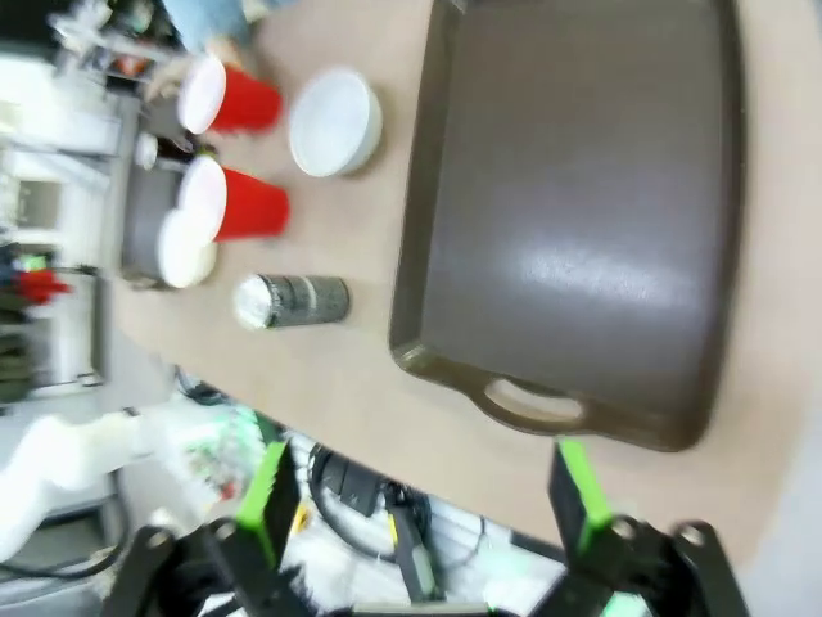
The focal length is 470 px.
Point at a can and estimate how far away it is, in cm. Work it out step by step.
Location: (293, 301)
Endpoints: (292, 275), (292, 325)
Span in the image = 325 − 275 = 50 px
Physical span ≈ 4.8 cm
Depth = focal length × physical span ÷ span in the image = 470 × 4.8 ÷ 50 = 45.1 cm
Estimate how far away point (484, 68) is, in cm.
38.7
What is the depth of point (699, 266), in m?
0.297
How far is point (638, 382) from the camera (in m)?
0.330
